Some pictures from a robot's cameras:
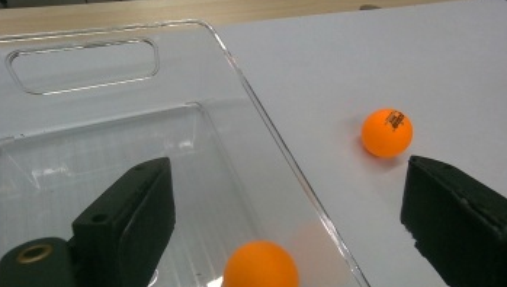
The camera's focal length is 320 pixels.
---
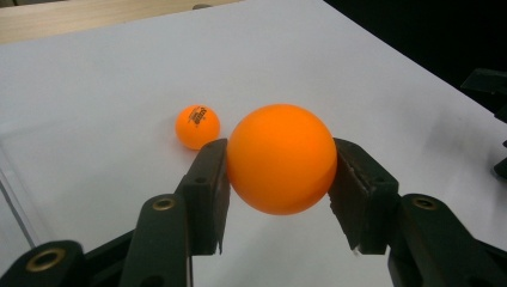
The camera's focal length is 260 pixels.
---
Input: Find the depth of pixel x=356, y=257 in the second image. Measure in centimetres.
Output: I'd say 22 centimeters.
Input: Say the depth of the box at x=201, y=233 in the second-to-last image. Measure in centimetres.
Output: 20 centimeters, roughly.
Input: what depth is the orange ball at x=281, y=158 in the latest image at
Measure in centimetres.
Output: Estimated at 7 centimeters.
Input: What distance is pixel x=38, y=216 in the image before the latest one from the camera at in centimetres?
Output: Somewhere near 20 centimeters.
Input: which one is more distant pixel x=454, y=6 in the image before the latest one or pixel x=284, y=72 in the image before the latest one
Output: It's pixel x=454, y=6 in the image before the latest one.
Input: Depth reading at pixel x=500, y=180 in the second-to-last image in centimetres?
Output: 28 centimeters.
